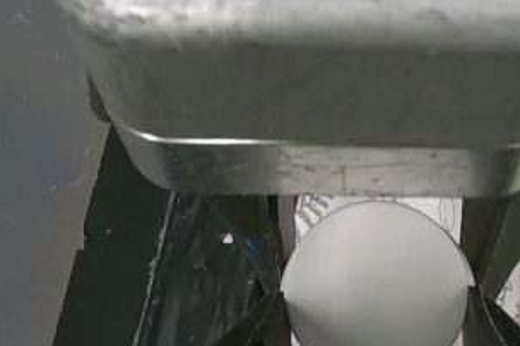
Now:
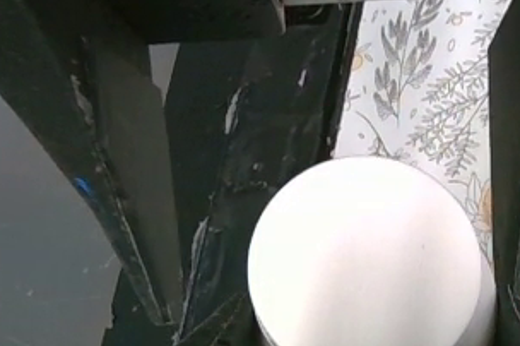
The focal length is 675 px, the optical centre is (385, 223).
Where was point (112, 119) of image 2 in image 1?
moved
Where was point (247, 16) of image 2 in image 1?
moved
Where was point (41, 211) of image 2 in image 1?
[4, 119]
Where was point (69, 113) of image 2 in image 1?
moved
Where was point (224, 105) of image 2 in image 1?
hidden
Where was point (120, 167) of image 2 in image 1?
moved
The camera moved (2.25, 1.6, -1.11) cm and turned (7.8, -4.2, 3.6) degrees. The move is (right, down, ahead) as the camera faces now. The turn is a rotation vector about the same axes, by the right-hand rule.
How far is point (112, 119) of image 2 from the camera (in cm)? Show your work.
Same point in image 1: it moved, so can't triangulate
Depth: about 14.9 cm
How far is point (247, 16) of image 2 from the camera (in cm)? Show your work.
Same point in image 1: it moved, so can't triangulate
Depth: about 17.3 cm
